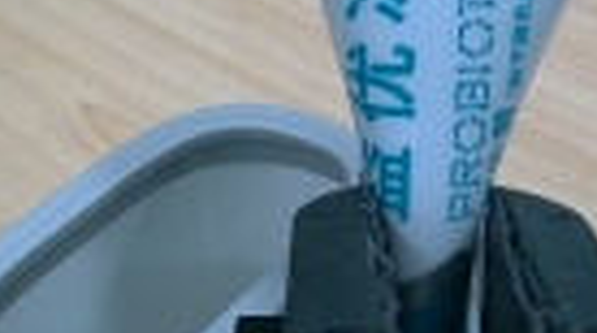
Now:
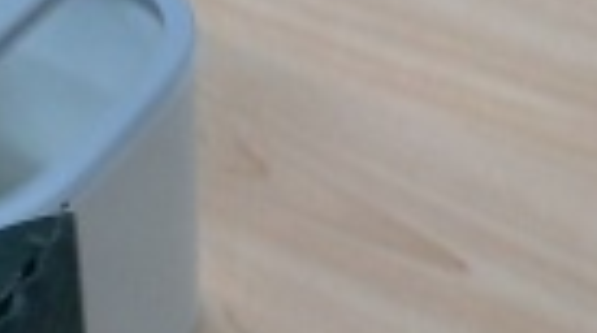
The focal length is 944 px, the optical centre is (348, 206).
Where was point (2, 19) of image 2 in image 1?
out of view
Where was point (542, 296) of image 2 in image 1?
out of view
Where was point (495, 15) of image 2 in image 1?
out of view
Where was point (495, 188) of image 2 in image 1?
out of view
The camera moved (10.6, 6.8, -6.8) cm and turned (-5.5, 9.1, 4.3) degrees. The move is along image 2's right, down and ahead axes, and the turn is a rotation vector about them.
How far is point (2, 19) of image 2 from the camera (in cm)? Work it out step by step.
In image 1: out of view, so can't triangulate
Depth ≈ 18.3 cm
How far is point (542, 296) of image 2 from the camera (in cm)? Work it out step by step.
In image 1: out of view, so can't triangulate
Depth ≈ 29.0 cm
